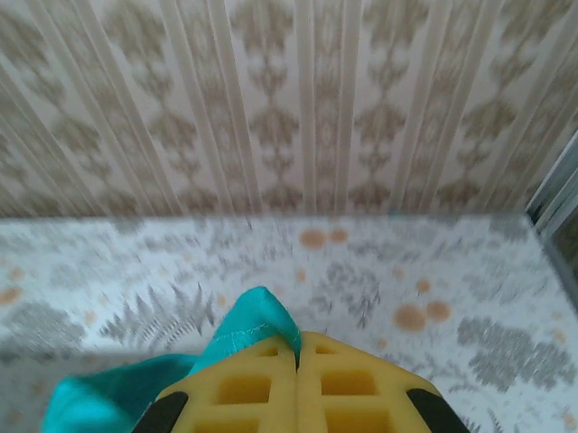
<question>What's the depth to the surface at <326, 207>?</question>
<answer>0.598 metres</answer>
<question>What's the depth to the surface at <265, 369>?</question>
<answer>0.072 metres</answer>
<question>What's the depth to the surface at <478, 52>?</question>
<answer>0.393 metres</answer>
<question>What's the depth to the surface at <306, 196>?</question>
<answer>0.576 metres</answer>
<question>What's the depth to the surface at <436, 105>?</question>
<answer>0.446 metres</answer>
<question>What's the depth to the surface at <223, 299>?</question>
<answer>0.493 metres</answer>
